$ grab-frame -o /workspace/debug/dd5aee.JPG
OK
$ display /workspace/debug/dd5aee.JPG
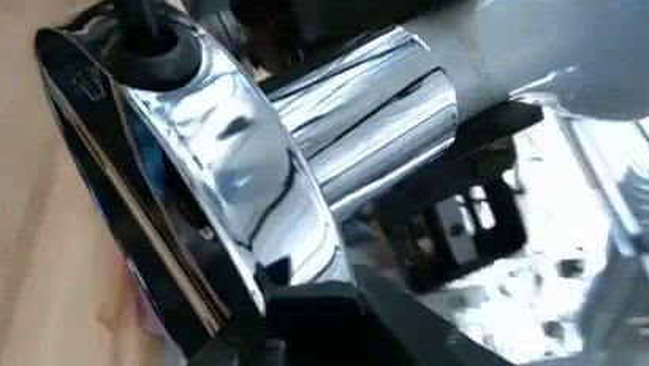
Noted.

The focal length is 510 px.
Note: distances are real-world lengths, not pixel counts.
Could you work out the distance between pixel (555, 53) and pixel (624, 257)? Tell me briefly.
Close to 418.0 cm.

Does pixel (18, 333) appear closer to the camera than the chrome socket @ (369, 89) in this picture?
No

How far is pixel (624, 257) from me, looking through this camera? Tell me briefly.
It's 379.9 cm away.

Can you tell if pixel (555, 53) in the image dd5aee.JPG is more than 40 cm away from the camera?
No

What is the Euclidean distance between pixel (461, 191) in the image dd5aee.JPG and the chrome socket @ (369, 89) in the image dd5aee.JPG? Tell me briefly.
I'd say 6.2 cm.

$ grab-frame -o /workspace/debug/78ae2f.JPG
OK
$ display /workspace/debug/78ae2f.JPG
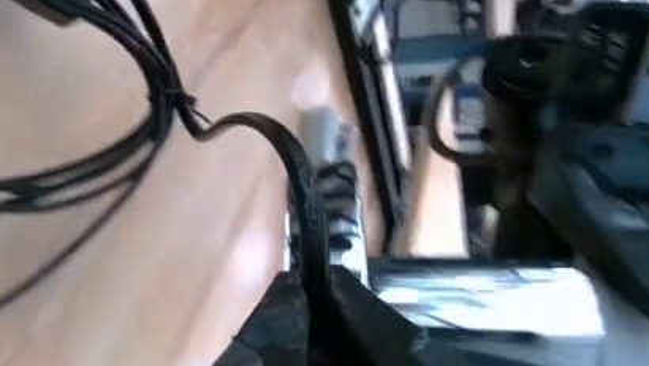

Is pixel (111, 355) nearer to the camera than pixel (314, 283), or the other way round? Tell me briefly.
It looks like pixel (314, 283) is nearer.

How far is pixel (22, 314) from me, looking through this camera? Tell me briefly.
Pixel (22, 314) sits about 19.6 cm away.

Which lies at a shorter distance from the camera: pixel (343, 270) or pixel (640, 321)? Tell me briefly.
Pixel (343, 270) is nearer the lens.

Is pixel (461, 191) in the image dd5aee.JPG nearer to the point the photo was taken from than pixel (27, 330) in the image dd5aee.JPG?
Yes

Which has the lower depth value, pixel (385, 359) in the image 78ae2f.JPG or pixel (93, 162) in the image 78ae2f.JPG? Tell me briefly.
Pixel (385, 359) in the image 78ae2f.JPG is closest.

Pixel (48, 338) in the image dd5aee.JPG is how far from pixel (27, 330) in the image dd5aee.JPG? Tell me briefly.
Somewhere around 1.9 cm.

